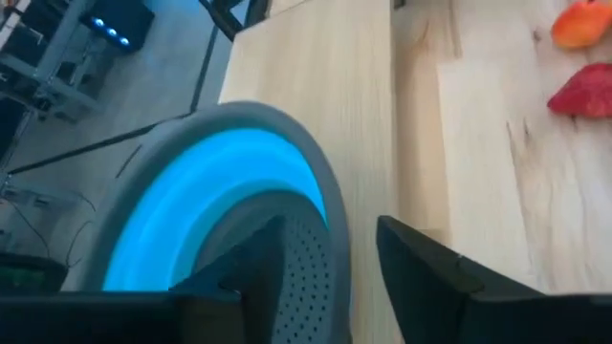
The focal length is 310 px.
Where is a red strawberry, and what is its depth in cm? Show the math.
Pixel: (583, 99)
Edge pixels: (579, 71), (579, 115)
Apparent size = 115 − 71 = 44 px
Physical size ≈ 2.7 cm
Depth = focal length × physical size / apparent size = 310 × 2.7 / 44 = 19.0 cm
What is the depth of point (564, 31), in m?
0.21
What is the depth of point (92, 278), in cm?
20.6
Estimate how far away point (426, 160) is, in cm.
24.6
